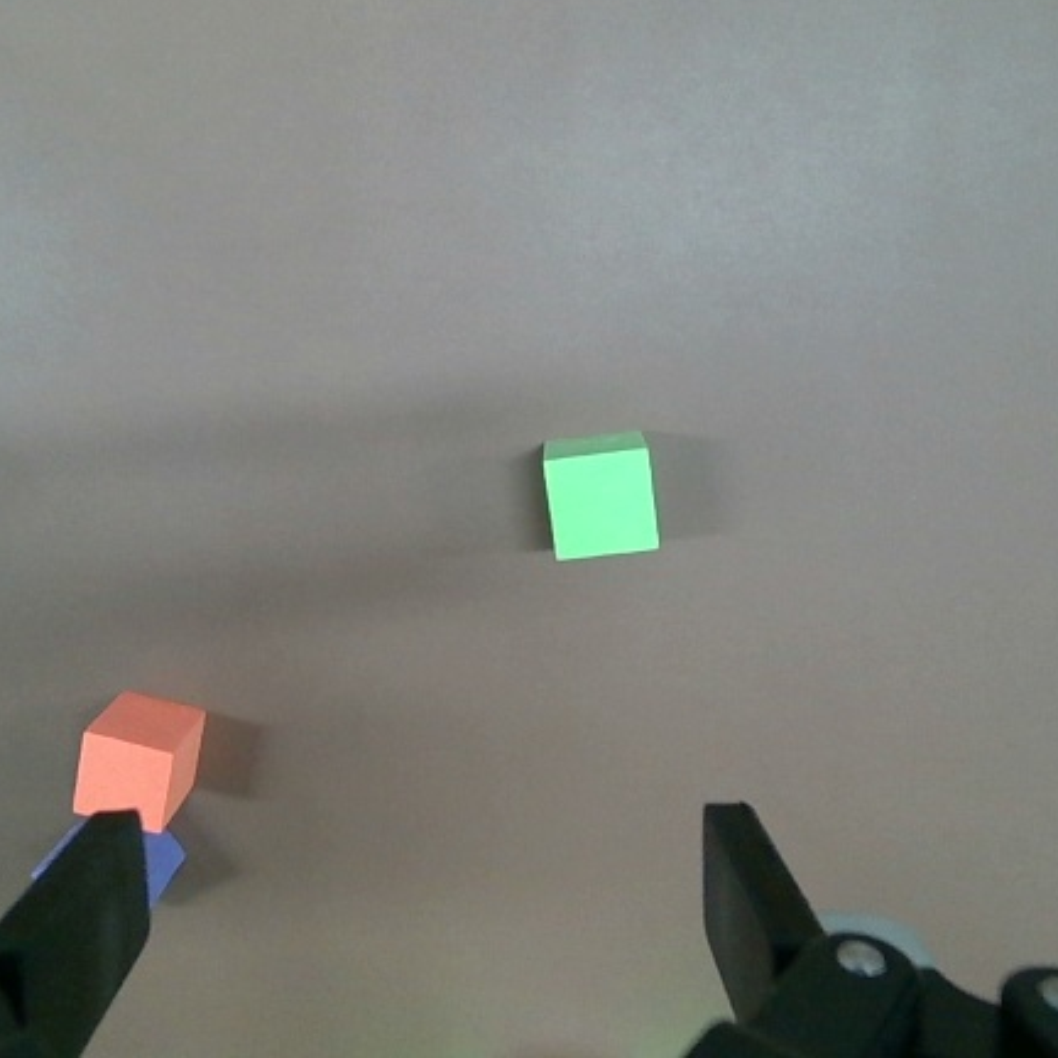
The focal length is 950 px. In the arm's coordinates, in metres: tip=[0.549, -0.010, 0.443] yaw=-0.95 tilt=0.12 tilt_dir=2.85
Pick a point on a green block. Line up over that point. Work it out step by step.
Green block: at (596, 476)
Going straight down, the gripper lands at: (534, 434)
Gap right in the image ~ 0.038 m
Gap up in the image ~ -0.016 m
Image right, in the arm's axes = (cos(yaw), sin(yaw)) = (cos(-0.95), sin(-0.95)) = (0.582, -0.813)
Image up, in the arm's axes = (-sin(yaw), cos(yaw)) = (0.813, 0.582)
Move = gap right * image right + gap up * image up = 0.038 * (0.582, -0.813) + (-0.016) * (0.813, 0.582) = (0.009, -0.040) m
Goal = tip + move = (0.549, -0.010) + (0.009, -0.040) = (0.558, -0.050) m
Distance to move = sqrt(0.009**2 + (-0.040)**2) = 0.041 m
Already lined up (within 0.02 m)? 0.041 >= 0.02, so no
